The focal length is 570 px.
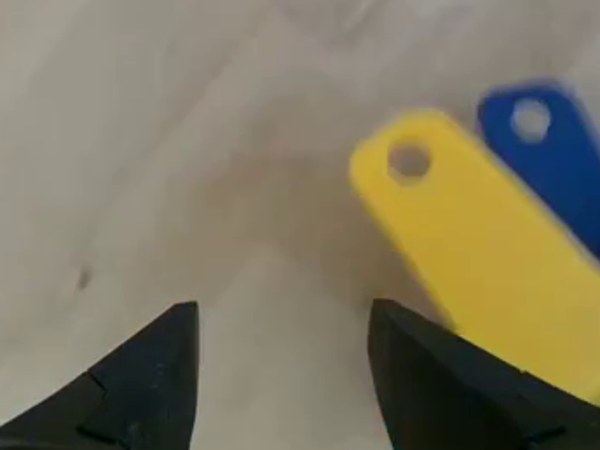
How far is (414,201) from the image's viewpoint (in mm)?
140

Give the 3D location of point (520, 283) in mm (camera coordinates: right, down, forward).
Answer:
(49, 13, 134)

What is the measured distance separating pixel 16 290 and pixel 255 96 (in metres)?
0.102

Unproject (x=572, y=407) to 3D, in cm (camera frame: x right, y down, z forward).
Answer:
(3.1, 2.1, 6.8)

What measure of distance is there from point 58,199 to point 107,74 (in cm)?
4.4

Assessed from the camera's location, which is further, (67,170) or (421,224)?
(67,170)

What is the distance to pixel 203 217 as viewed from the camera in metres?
0.188

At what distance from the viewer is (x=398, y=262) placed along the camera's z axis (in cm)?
20.0

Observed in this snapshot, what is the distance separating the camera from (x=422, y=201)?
0.140 metres

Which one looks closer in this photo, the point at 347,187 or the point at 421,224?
the point at 421,224

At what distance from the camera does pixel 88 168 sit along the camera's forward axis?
0.180 metres

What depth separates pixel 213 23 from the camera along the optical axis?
0.609ft

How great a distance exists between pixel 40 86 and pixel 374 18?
11.3cm

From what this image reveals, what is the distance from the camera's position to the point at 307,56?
0.192 m

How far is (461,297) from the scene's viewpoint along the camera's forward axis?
5.34 inches

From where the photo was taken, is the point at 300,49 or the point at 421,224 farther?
the point at 300,49

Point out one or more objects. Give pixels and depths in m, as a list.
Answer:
- blue handle [574, 178]: 0.156 m
